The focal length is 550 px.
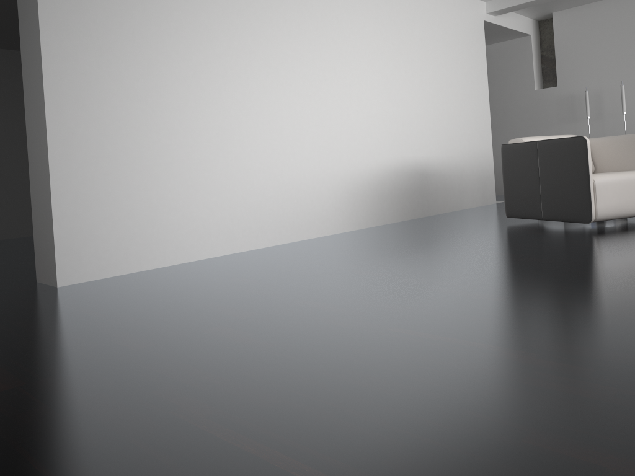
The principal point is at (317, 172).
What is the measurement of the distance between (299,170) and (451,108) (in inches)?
97.5

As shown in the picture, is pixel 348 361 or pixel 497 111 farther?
pixel 497 111

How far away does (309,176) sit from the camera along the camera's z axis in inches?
175

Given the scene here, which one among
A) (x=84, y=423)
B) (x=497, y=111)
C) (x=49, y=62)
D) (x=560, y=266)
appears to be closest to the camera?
(x=84, y=423)

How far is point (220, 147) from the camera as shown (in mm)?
3836

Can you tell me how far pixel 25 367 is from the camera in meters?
1.67

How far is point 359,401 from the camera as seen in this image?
1.26 meters

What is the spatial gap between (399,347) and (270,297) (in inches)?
35.7

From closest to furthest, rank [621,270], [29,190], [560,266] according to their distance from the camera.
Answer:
[621,270], [560,266], [29,190]

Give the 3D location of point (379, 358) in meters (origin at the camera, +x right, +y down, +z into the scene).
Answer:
(0.18, 0.52, 1.54)

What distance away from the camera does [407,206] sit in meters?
5.39

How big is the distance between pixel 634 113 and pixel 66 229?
6687 mm

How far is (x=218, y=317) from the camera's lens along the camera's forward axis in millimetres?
2112

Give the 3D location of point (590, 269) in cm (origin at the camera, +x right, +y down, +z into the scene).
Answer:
(126, 45, 252)

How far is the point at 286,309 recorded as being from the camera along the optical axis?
85.2 inches

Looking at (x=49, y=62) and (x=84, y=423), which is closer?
(x=84, y=423)

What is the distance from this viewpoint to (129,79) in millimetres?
3374

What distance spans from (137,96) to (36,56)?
0.60m

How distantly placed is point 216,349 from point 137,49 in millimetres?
2313

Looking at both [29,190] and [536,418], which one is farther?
[29,190]

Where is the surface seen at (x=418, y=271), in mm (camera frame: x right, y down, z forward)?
(510, 500, 2747)

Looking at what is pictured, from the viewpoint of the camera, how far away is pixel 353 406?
1238 mm

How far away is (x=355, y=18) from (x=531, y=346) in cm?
391
